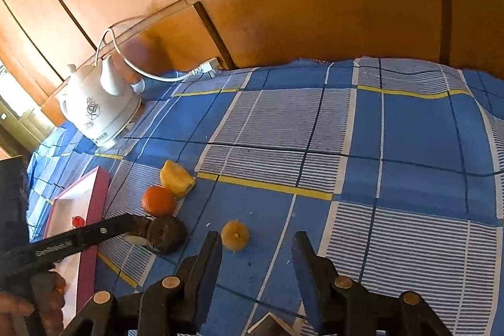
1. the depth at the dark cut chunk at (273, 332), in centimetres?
13.4 centimetres
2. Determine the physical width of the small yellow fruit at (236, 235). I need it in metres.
0.027 metres
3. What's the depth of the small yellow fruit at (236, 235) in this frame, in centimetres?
20.0 centimetres
